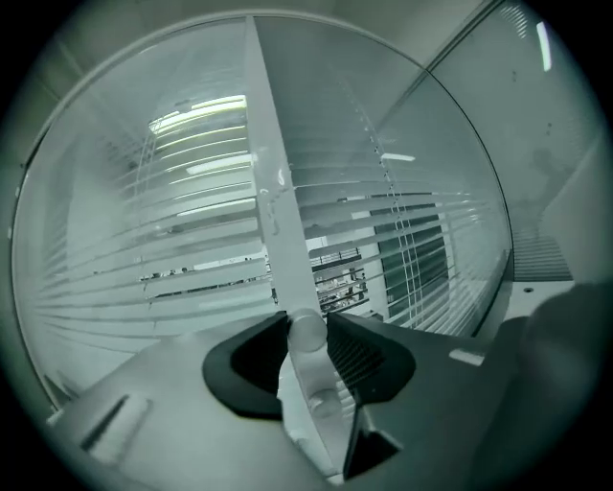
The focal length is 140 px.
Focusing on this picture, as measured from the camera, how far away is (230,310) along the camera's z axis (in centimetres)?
13.5

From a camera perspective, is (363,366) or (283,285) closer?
(363,366)

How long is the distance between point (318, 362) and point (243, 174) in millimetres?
215

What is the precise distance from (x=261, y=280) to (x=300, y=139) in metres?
0.197

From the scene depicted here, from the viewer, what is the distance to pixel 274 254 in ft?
0.368

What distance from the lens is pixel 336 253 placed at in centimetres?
17.6

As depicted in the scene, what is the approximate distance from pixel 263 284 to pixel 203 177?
14.5cm

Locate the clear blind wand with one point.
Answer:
[311, 365]

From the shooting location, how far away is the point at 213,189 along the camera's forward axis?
0.145 metres

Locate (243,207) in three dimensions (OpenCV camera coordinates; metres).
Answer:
(-0.069, -0.040, 0.149)

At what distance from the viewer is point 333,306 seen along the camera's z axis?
16.9 centimetres

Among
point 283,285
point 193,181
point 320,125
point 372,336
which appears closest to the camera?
point 372,336

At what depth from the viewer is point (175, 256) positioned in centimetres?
12.9

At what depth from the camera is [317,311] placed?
113 millimetres

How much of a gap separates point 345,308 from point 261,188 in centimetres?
16.8

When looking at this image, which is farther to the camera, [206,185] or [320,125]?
[320,125]

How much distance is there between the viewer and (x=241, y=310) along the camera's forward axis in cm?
13.8

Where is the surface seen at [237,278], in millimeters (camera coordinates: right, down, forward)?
(-73, 36, 141)
